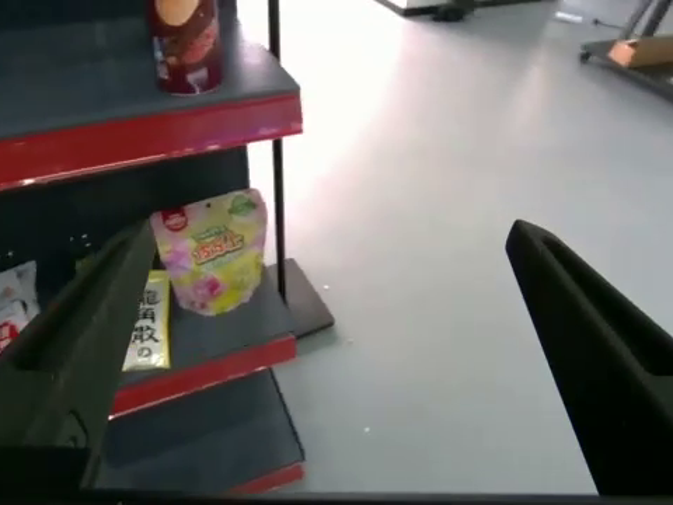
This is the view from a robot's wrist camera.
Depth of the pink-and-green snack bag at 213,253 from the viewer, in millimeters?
714

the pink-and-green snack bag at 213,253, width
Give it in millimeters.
156

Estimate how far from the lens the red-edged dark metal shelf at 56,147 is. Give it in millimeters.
396

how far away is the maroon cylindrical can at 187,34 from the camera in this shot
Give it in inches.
15.9

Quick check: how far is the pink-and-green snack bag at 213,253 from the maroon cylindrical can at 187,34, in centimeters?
36.6

